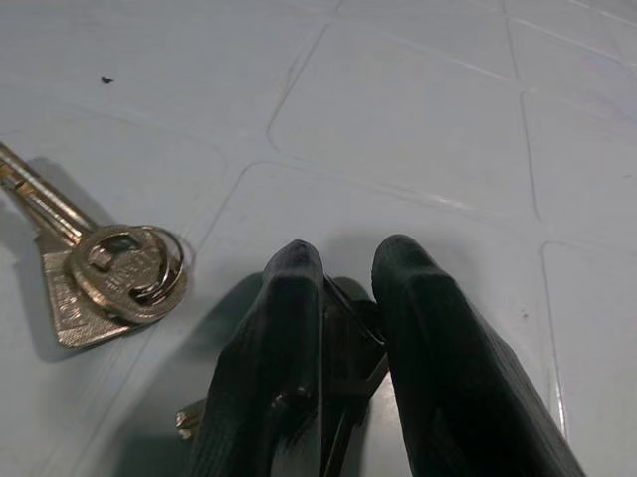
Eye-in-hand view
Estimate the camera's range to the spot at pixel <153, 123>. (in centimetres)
~13.0 centimetres
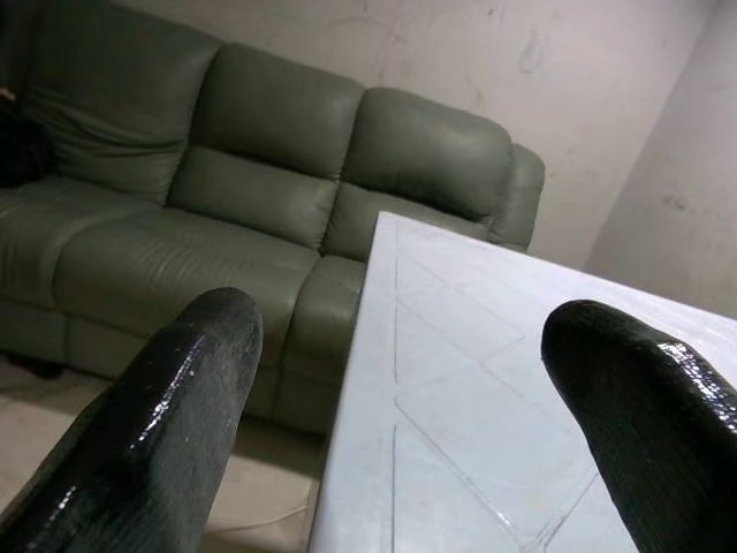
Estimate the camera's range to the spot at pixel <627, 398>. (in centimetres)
~7.6 centimetres
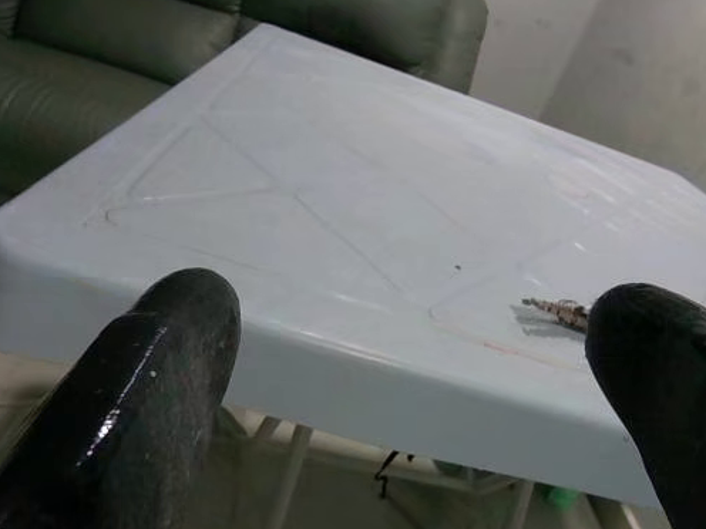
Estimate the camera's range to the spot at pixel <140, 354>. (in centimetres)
~7.0 centimetres
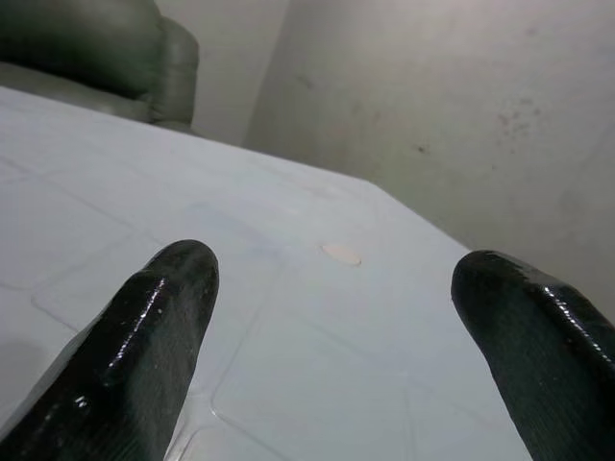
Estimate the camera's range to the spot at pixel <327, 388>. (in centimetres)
~24.4 centimetres
